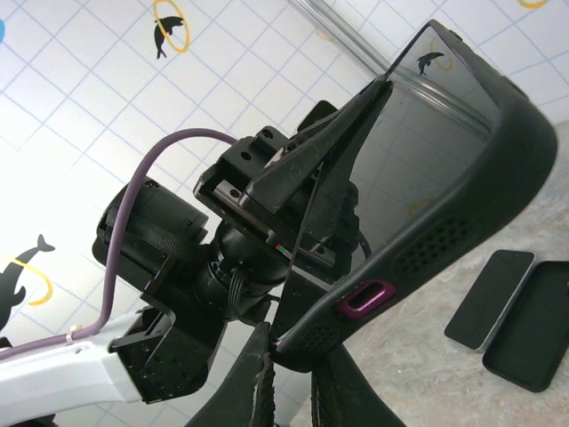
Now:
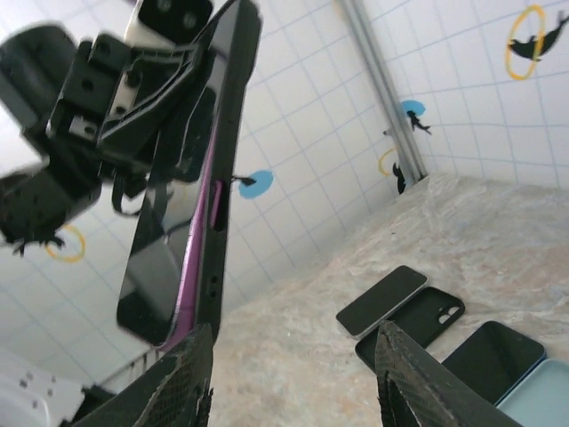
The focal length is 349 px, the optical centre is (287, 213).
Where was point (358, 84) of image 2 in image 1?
hidden
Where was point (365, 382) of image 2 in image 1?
[515, 401]
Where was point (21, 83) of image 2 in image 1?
moved
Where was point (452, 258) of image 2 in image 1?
[553, 221]
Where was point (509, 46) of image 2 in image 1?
out of view
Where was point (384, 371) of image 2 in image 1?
on the gripper
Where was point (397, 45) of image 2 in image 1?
[393, 39]
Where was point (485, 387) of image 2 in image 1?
out of view
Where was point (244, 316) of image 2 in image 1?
hidden
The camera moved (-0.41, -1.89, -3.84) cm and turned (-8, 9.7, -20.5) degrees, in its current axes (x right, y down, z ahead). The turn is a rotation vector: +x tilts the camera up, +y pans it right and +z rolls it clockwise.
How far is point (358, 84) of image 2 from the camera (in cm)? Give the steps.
Match in image 1: hidden, so can't triangulate
Depth ≈ 80.5 cm
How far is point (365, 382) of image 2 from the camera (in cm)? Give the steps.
Match in image 1: (515, 401)
Lens distortion: small
Without the rotation = (515, 401) rotated by (8, -9.7, 20.5) degrees = (368, 380)
Shift in x = 368 − 365 = 3 px, too small to triangulate
Depth ≈ 43.5 cm
